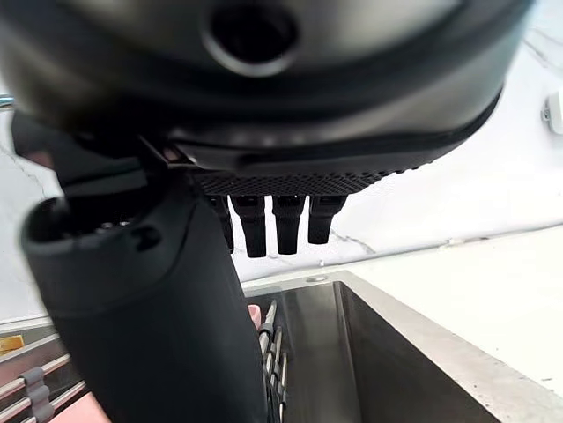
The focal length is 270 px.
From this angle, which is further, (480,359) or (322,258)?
(322,258)

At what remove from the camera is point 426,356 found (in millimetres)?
80

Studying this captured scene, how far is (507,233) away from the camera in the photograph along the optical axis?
41.6cm

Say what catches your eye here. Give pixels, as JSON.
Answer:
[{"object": "basin wall", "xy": [396, 343]}]

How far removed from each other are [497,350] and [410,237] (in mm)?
343

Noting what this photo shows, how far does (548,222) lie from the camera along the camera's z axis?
1.382ft

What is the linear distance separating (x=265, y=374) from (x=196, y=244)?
0.05 m

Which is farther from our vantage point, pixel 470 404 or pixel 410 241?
pixel 410 241

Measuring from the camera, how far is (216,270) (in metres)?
0.06

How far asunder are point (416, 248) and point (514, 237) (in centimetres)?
12.9

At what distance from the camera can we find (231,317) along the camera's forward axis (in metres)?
0.06

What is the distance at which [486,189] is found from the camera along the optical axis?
456 millimetres

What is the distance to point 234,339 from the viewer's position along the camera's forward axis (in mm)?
62

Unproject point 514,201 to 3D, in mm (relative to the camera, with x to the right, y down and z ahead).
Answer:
(396, -17, 450)

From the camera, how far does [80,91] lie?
4.6 cm

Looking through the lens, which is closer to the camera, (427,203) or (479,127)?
(479,127)

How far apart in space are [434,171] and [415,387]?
459mm

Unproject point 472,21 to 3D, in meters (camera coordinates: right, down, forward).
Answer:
(0.028, -0.028, 0.039)
